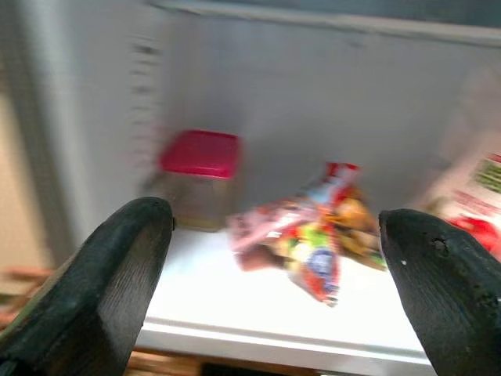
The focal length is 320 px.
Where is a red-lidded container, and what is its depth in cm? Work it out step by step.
Position in the image: (200, 162)
Opposite edges: (166, 175), (235, 185)
Size in pixels = sqrt((235 - 166)**2 + (185 - 175)**2) = 70 px
Real size ~ 5.8 cm
Distance = focal length * real size / size in pixels = 320 * 5.8 / 70 = 26.5 cm
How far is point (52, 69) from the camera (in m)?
0.14
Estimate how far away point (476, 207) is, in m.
0.27
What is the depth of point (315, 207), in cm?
26.8
